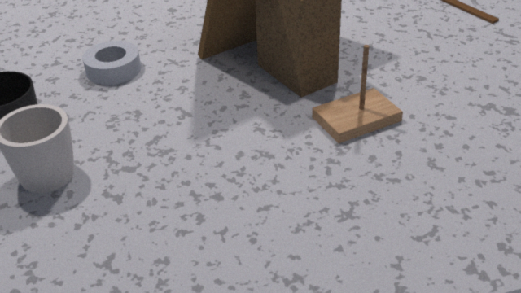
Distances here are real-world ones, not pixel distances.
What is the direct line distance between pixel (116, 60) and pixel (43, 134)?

Approximately 0.165 m

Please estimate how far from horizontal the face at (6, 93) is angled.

Approximately 86 degrees

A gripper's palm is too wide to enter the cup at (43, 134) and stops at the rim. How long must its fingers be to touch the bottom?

Approximately 0.048 m

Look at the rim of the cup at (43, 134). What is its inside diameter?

Approximately 0.048 m

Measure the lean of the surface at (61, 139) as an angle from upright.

Approximately 3 degrees

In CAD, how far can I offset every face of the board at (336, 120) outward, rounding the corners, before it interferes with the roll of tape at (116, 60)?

Approximately 0.193 m

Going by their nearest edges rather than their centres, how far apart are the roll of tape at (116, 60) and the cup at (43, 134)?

Approximately 0.114 m

